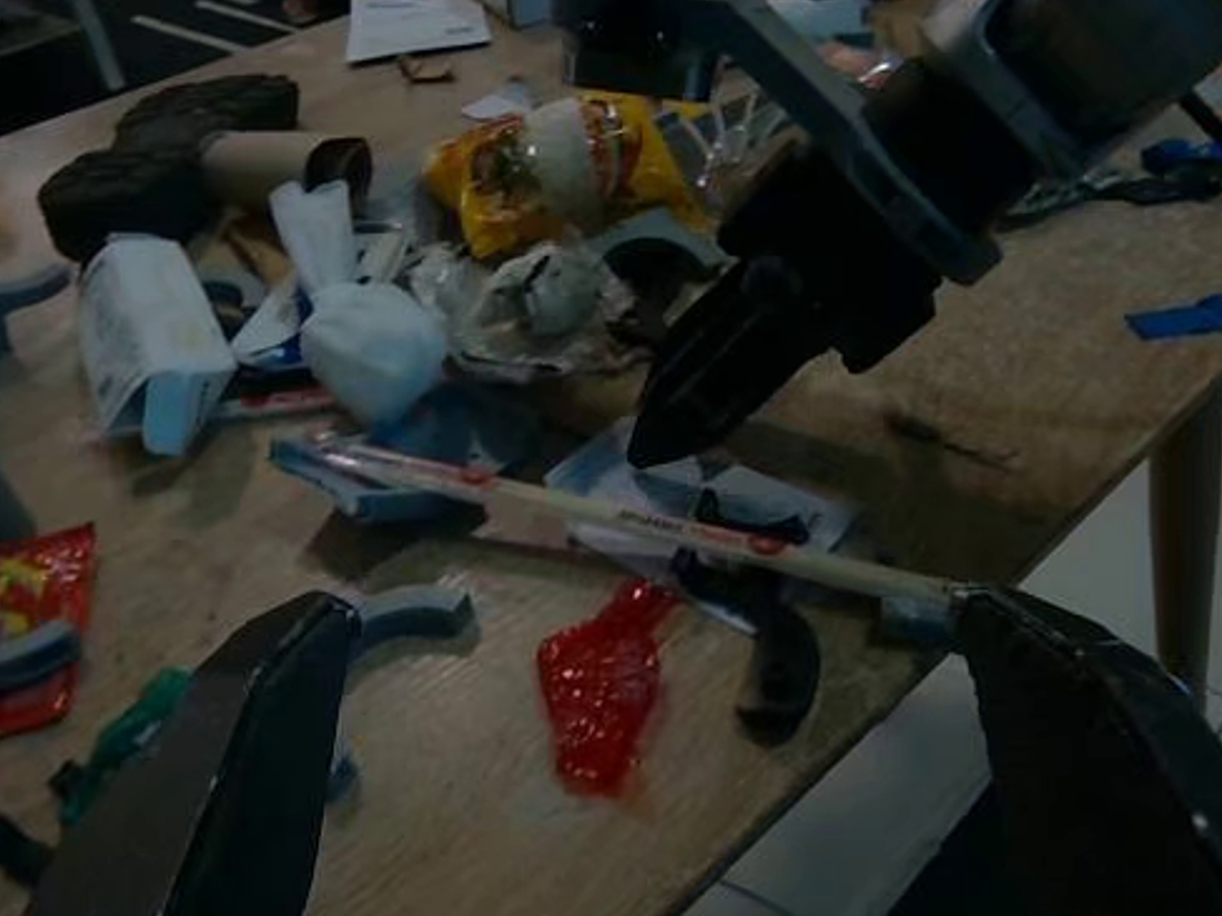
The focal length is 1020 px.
Planning a pinch grasp: is the red wrapper located at (608, 673) narrower than the 2 cm finger gap?
no
How far back from the lens is the red wrapper located at (608, 673) in centimetres? Tell me briefly.
About 27 cm.
